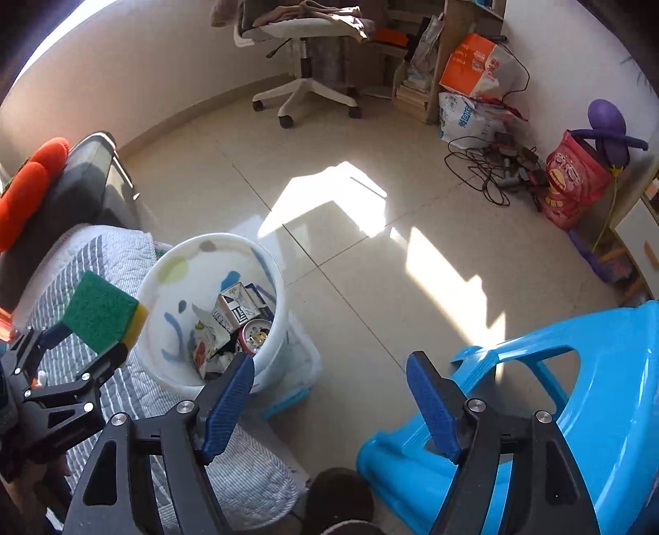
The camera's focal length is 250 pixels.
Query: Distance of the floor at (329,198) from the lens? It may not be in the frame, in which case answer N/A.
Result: 73.7 centimeters
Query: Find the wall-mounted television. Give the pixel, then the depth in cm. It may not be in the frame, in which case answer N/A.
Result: N/A
